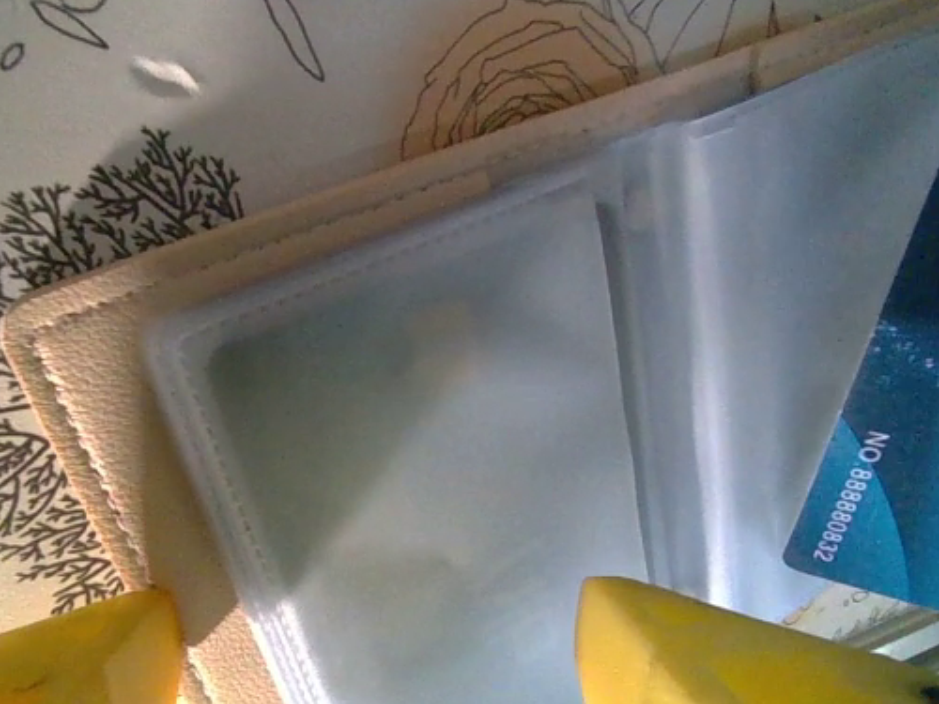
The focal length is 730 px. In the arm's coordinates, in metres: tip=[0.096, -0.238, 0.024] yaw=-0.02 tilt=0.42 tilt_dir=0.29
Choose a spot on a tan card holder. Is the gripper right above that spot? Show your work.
Tan card holder: pixel (70, 336)
Spot straight below the gripper: (372, 612)
Error right in the image ≈ -0.032 m
Error up in the image ≈ 0.039 m
Image right, in the arm's axes = (cos(yaw), sin(yaw)) = (cos(-0.02), sin(-0.02)) = (1.000, -0.020)
Image up, in the arm's axes = (-sin(yaw), cos(yaw)) = (0.020, 1.000)
Move = error right × image right + error up × image up = -0.032 × (1.000, -0.020) + 0.039 × (0.020, 1.000) = (-0.031, 0.040) m
New position = tip + move = (0.096, -0.238) + (-0.031, 0.040) = (0.065, -0.198) m
Distance to move = √((-0.031)² + 0.040²) = 0.051 m
Lined up (within 0.02 m)? 0.051 ≥ 0.02, so no
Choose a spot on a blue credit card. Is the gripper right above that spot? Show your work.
Blue credit card: pixel (876, 528)
Spot straight below the gripper: (372, 612)
Error right in the image ≈ 0.081 m
Error up in the image ≈ -0.002 m
Image right, in the arm's axes = (cos(yaw), sin(yaw)) = (cos(-0.02), sin(-0.02)) = (1.000, -0.020)
Image up, in the arm's axes = (-sin(yaw), cos(yaw)) = (0.020, 1.000)
Move = error right × image right + error up × image up = 0.081 × (1.000, -0.020) + (-0.002) × (0.020, 1.000) = (0.081, -0.004) m
New position = tip + move = (0.096, -0.238) + (0.081, -0.004) = (0.177, -0.242) m
Distance to move = √(0.081² + (-0.004)²) = 0.081 m
Lined up (within 0.02 m)? 0.081 ≥ 0.02, so no
